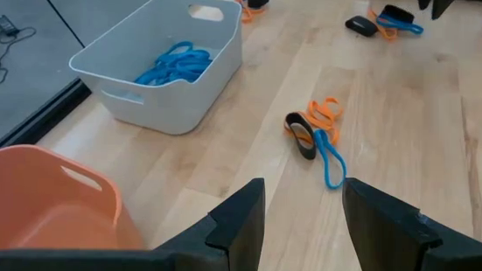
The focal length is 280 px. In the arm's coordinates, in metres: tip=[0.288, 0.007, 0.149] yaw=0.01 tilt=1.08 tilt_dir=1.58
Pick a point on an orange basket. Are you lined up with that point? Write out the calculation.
Orange basket: pixel (60, 210)
Spot straight below the gripper: below the picture
Gap right in the picture ≈ -0.227 m
Gap up in the picture ≈ 0.079 m
Picture right, in the arm's axes = (cos(yaw), sin(yaw)) = (cos(0.01), sin(0.01)) = (1.000, 0.010)
Picture up, in the arm's axes = (-sin(yaw), cos(yaw)) = (-0.010, 1.000)
Move = gap right · picture right + gap up · picture up = -0.227 · (1.000, 0.010) + 0.079 · (-0.010, 1.000) = (-0.228, 0.077) m
New position = tip + move = (0.288, 0.007) + (-0.228, 0.077) = (0.060, 0.084) m
Distance to move = √((-0.228)² + 0.077²) = 0.241 m
Lined up (within 0.02 m)? 0.241 ≥ 0.02, so no
